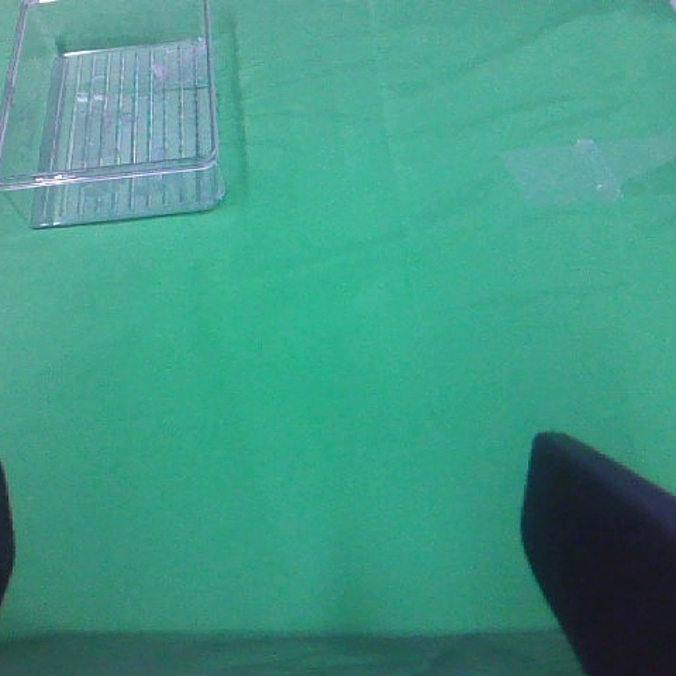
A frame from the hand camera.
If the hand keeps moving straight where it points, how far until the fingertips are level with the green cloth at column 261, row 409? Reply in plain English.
Something like 21.7 cm.
